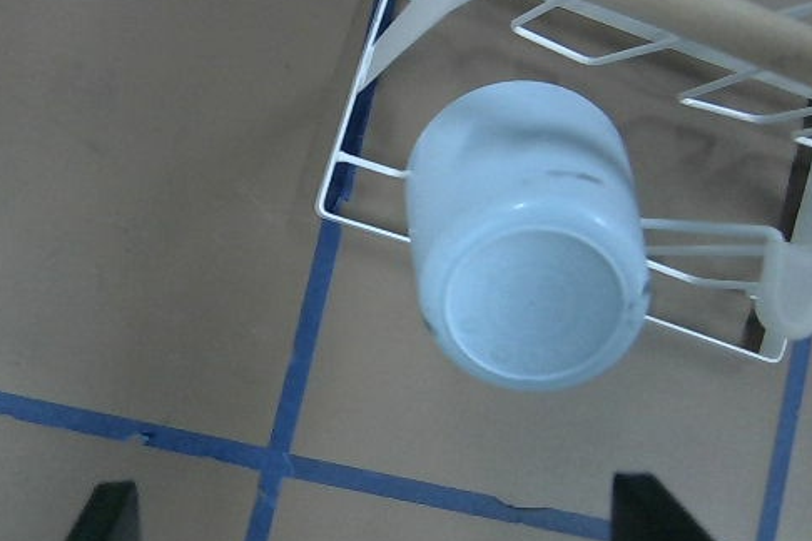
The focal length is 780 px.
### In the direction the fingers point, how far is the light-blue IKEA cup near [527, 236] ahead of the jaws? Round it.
Approximately 4 centimetres

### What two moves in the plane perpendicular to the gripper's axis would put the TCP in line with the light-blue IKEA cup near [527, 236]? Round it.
Right 4 centimetres / up 5 centimetres

